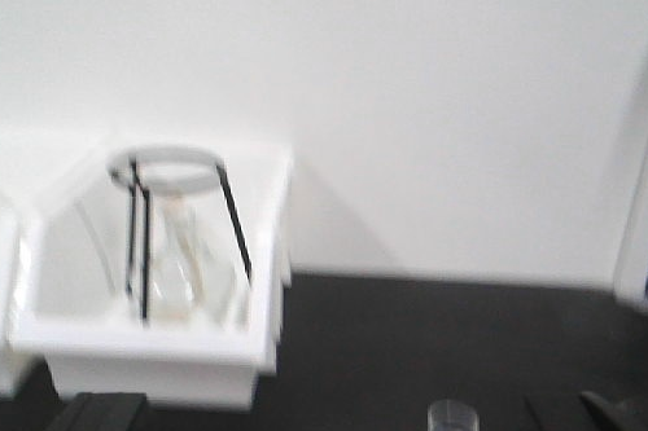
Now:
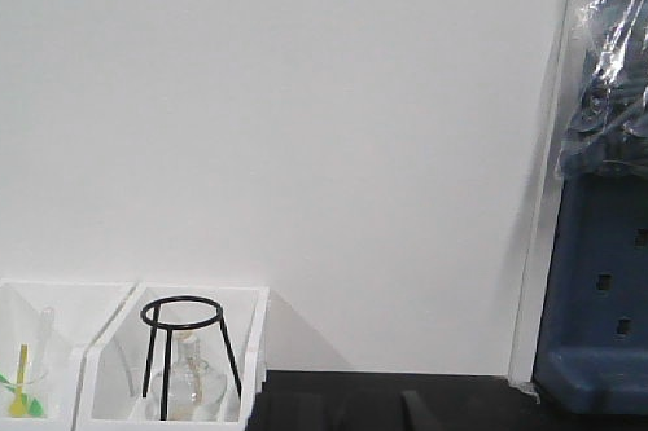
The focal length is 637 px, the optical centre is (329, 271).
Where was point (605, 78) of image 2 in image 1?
out of view
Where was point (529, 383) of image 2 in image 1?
[644, 291]
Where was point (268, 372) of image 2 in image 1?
[294, 273]
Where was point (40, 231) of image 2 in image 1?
out of view
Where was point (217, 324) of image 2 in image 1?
[219, 192]
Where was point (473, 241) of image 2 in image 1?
[584, 89]
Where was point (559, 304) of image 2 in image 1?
out of view
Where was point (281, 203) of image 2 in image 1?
[314, 30]
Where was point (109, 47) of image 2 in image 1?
out of view
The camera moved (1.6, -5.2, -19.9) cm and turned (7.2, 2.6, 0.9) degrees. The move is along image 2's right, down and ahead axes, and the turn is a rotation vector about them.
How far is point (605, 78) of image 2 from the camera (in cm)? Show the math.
Match in image 1: out of view, so can't triangulate
Depth by eye: about 63.5 cm
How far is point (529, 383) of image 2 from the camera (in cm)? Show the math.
Match in image 1: (644, 291)
Lens distortion: small
Corrected for the turn = (644, 291) rotated by (-7.2, -2.6, -0.9) degrees = (613, 366)
Shift in x = 613 - 529 = 84 px
Pixels from centre = 613 - 329 = 284 px
Depth = (focal length * move right - pixels from centre * move ahead) / shift = (637 * 1.6 - 284 * (-19.9)) / 84 = (1019.2 - (-5651.6)) / 84 = 6670.8 / 84 = 79.4 cm
